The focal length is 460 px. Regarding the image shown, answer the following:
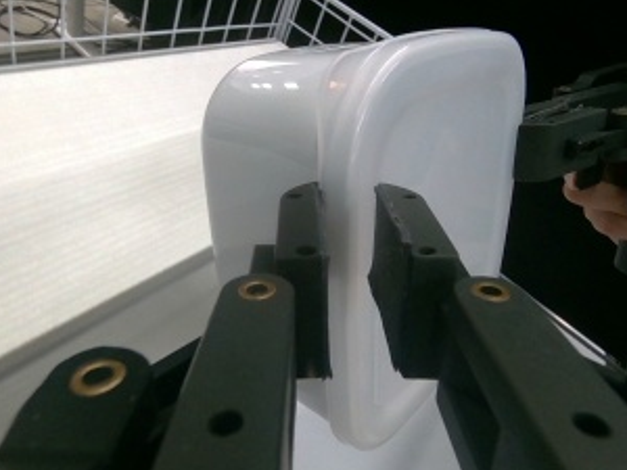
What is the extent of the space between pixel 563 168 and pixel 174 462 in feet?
0.620

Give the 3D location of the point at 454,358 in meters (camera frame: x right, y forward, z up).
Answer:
(0.024, 0.077, -0.021)

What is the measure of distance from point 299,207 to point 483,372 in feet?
0.175

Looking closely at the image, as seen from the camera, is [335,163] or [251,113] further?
[251,113]

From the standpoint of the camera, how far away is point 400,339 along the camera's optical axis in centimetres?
8.7

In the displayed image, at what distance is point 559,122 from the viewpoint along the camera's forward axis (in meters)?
0.180

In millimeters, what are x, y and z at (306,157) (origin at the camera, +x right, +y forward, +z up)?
(-2, 127, 22)

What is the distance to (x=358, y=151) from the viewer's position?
0.369 ft

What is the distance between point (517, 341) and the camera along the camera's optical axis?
62mm

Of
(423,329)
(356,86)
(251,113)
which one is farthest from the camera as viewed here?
(251,113)

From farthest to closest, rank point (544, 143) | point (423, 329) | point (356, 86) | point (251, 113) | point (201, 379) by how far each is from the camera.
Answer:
1. point (544, 143)
2. point (251, 113)
3. point (356, 86)
4. point (423, 329)
5. point (201, 379)

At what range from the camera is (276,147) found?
13.4cm

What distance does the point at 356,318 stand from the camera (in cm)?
12.6

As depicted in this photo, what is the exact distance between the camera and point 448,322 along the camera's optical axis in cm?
7.5

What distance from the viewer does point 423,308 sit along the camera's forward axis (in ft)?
0.273

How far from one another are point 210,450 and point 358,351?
8.7 centimetres

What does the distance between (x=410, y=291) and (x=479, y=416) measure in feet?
0.076

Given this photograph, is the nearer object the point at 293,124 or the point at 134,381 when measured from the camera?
the point at 134,381

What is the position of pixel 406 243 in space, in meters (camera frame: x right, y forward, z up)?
(0.017, 0.085, -0.002)

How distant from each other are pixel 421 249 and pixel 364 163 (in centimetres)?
3.9

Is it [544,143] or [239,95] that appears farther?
[544,143]

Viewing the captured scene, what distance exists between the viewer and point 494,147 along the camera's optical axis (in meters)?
0.187
